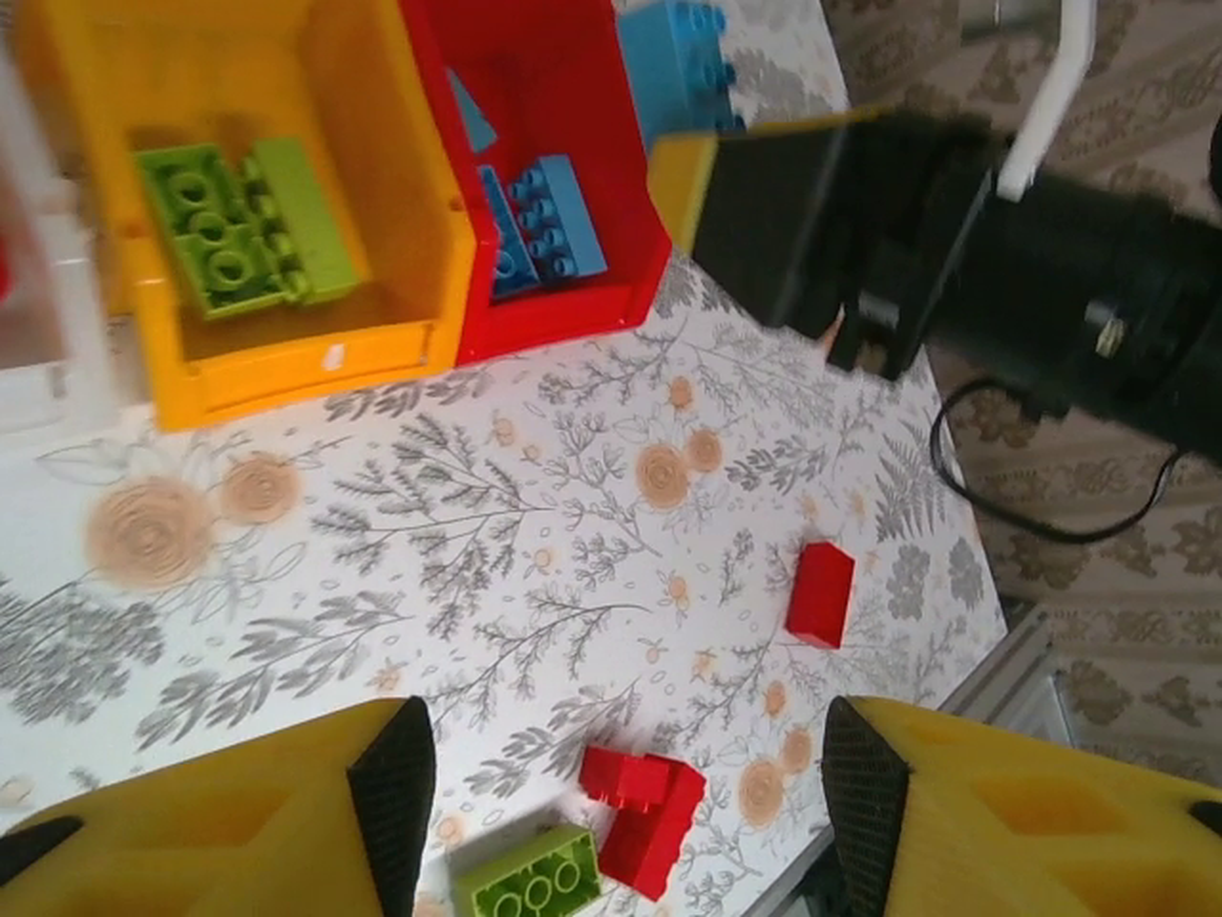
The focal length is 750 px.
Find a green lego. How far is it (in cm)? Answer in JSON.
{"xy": [287, 195], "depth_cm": 29.5}
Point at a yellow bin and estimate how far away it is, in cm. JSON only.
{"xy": [128, 77], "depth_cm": 29.4}
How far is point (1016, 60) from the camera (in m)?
0.607
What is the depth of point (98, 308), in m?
0.222
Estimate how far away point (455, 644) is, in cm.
34.6
